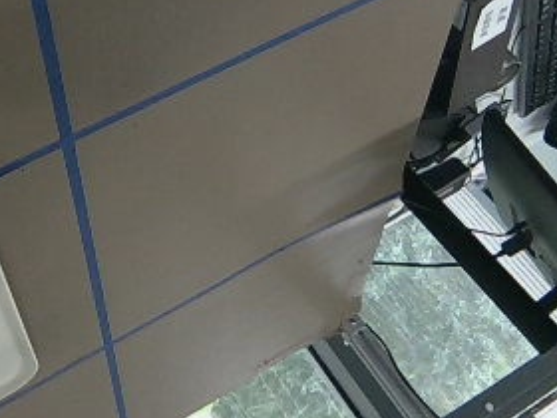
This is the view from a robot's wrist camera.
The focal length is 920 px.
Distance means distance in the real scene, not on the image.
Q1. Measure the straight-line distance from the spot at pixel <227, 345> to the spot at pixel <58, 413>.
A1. Somewhere around 25.3 centimeters.

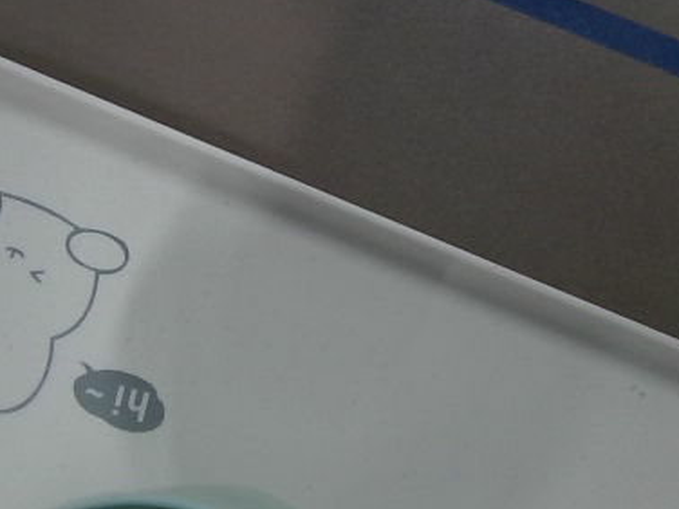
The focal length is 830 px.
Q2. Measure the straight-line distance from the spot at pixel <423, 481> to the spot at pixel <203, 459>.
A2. Somewhere around 6.5 centimeters.

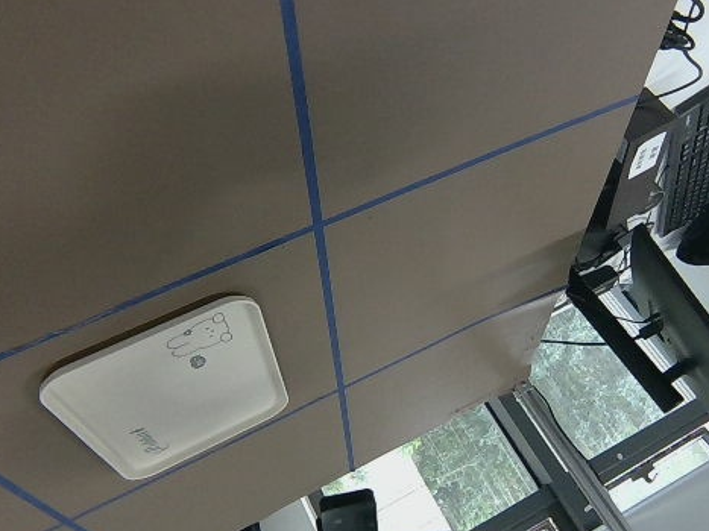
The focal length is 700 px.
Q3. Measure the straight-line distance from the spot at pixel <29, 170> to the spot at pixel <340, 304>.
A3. Somewhere around 40.9 centimeters.

